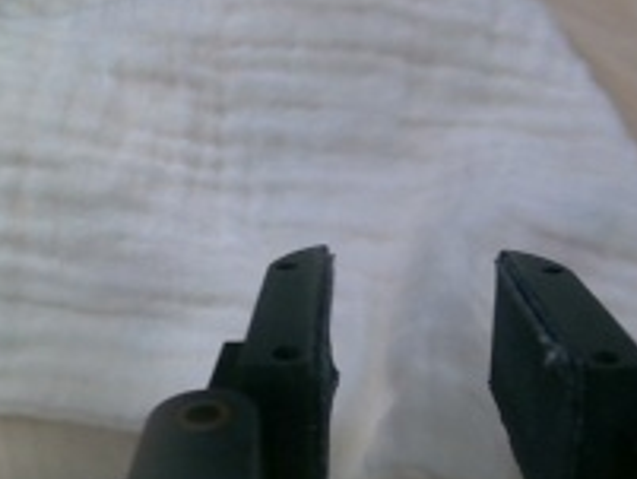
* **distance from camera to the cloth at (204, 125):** 16.9 cm
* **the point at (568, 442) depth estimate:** 7.1 cm
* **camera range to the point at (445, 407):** 13.5 cm
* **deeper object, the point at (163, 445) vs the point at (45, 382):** the point at (45, 382)
